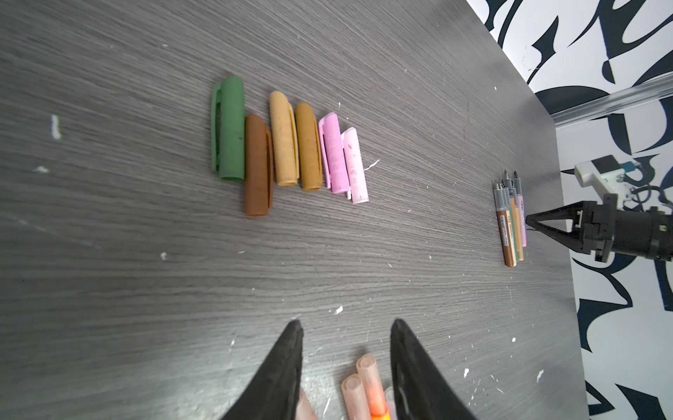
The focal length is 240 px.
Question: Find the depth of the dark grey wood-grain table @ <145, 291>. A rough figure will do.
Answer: It's 5 inches away.

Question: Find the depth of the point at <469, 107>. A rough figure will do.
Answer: It's 14 inches away.

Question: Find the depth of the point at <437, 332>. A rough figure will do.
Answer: It's 9 inches away.

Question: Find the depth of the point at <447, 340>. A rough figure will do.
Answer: It's 10 inches away.

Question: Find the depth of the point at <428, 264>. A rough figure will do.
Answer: It's 10 inches away.

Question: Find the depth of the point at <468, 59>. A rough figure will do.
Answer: It's 15 inches away.

